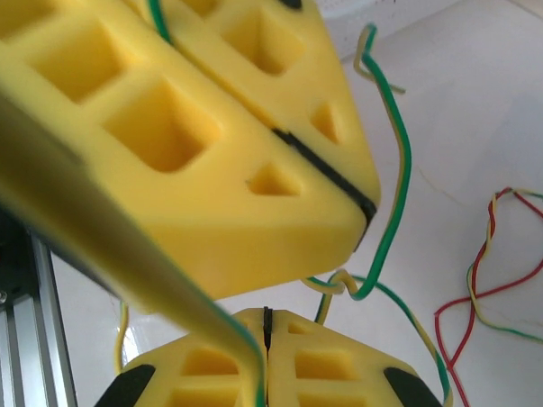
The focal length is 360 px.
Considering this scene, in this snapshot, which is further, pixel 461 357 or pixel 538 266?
pixel 538 266

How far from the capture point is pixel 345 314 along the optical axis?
32.9cm

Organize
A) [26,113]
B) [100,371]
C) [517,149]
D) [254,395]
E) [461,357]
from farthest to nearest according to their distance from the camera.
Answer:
[517,149] → [100,371] → [461,357] → [254,395] → [26,113]

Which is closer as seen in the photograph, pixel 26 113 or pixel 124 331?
pixel 26 113

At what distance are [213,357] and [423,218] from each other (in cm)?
33.8

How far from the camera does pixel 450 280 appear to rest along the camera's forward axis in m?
0.333

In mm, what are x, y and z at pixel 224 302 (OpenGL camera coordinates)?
(-46, -99, -350)

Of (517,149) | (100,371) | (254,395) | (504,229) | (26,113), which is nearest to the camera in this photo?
(26,113)

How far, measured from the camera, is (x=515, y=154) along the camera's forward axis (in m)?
0.389

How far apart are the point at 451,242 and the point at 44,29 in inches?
14.80

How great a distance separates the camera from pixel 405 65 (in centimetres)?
47.3

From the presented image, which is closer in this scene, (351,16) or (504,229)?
(504,229)

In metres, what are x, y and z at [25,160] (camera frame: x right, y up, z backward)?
(-0.024, 0.004, -0.034)

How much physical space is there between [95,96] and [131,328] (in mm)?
355

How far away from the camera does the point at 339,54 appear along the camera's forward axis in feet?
1.542

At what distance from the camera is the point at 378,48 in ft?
1.620

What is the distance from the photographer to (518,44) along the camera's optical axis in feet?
1.534

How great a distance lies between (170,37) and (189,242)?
0.027 meters

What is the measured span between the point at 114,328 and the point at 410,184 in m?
0.341

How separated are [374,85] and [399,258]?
238 mm

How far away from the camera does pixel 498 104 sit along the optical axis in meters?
0.425

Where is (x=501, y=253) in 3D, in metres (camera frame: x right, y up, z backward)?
(0.219, -0.048, -0.340)

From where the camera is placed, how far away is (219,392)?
60 millimetres
